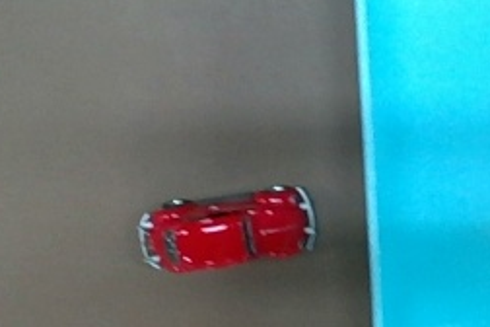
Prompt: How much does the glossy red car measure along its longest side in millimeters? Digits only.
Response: 116

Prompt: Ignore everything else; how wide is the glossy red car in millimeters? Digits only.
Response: 45

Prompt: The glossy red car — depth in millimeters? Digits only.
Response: 480

